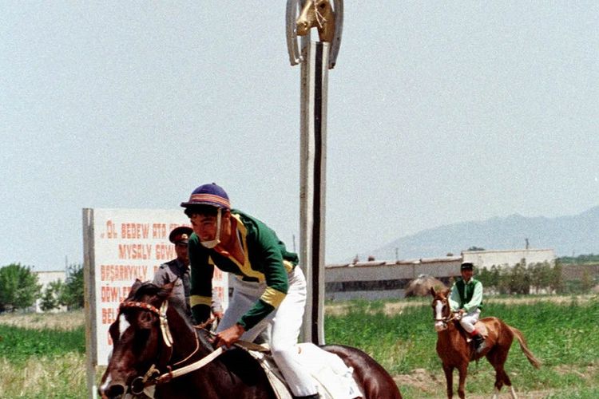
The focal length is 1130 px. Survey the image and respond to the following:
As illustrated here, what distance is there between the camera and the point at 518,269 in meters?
62.7

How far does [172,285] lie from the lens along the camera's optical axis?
6.32m

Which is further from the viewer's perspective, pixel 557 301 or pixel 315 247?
pixel 557 301

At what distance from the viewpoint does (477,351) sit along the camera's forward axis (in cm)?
1994

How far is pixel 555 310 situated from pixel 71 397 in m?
21.3

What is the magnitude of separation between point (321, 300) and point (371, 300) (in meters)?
51.1

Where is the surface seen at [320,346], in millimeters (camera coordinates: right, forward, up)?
(151, 8047, -1051)

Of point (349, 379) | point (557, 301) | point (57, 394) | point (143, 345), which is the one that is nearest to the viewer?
point (143, 345)

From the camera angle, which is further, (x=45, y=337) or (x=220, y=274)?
(x=45, y=337)

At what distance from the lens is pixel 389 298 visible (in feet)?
209

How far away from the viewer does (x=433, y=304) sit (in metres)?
19.5

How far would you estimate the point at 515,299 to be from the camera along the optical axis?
4550 cm

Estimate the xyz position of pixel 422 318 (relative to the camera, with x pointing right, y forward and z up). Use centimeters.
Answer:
(346, 3169, -335)

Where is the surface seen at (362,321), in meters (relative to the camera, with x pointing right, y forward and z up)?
(1.74, 31.36, -3.38)

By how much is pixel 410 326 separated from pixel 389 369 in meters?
6.74

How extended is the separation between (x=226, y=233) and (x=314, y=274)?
4.40 meters

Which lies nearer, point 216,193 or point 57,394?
point 216,193

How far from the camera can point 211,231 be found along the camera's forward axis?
22.4 feet

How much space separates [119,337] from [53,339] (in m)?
22.7

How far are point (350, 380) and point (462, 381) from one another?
1099 cm

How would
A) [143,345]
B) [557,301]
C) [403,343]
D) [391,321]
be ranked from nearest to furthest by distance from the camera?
1. [143,345]
2. [403,343]
3. [391,321]
4. [557,301]

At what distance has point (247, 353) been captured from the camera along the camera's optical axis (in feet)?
23.4

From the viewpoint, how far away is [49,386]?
15.9m
